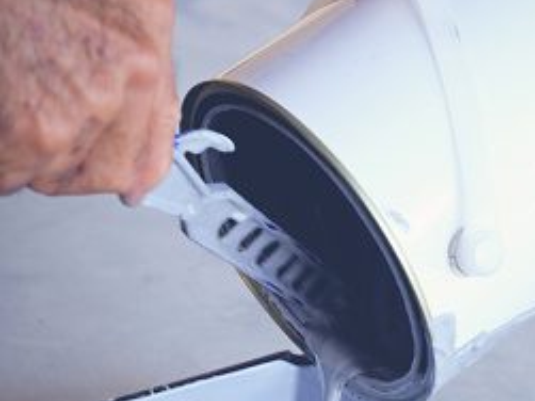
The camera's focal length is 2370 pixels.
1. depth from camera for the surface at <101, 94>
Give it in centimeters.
88.5 centimeters
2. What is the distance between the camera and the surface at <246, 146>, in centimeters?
106.2 centimeters
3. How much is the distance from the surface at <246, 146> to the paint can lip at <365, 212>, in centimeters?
12.1 centimeters
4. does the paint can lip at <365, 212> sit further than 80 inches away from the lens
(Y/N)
N
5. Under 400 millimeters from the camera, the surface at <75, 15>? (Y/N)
N
